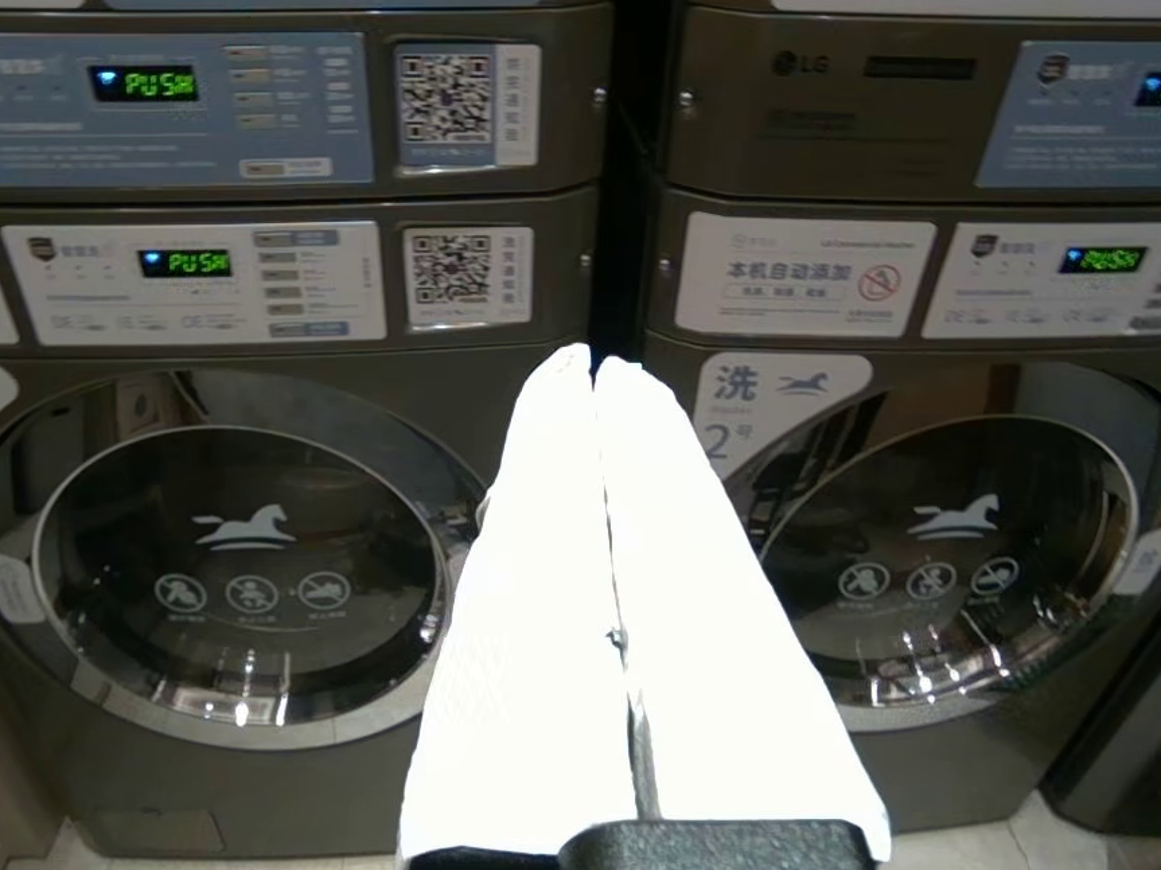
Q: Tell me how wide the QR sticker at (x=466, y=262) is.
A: 3.9 inches
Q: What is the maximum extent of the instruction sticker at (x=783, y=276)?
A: 7.6 inches
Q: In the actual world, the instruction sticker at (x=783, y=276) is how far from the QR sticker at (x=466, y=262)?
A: 10.1 inches
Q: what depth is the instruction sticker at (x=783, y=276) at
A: 28.1 inches
